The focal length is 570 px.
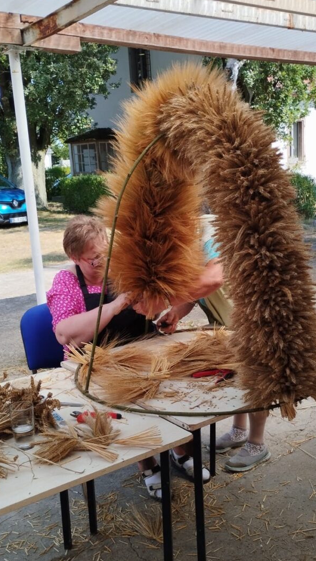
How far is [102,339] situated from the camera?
2600mm

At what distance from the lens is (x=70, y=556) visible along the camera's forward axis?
2.44 meters

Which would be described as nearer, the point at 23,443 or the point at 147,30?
the point at 23,443

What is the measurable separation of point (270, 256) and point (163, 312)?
1.10m

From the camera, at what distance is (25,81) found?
15.6 m

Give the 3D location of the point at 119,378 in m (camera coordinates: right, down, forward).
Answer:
(-0.14, 0.36, 2.07)

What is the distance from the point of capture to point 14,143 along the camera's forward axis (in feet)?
59.4

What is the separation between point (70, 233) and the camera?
8.74 feet

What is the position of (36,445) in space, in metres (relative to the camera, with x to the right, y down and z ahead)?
(-0.37, 0.50, 1.71)

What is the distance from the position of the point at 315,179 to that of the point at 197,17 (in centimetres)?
1361

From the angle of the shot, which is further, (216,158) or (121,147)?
(121,147)

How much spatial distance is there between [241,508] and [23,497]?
1.58 meters

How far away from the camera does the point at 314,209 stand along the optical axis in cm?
1453

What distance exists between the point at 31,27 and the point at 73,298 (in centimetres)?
218

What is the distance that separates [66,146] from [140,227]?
107 feet

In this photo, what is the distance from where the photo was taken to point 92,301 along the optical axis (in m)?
2.70

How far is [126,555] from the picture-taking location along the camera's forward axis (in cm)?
241

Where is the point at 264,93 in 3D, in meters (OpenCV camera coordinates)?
(2.46, -4.30, 13.25)

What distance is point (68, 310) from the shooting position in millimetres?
2620

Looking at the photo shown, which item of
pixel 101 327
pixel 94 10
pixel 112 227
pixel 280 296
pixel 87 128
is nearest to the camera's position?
pixel 280 296

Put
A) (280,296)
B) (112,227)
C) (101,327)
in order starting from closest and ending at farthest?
(280,296), (112,227), (101,327)

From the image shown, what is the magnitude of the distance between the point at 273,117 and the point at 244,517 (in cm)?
1228

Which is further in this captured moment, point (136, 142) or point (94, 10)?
point (94, 10)
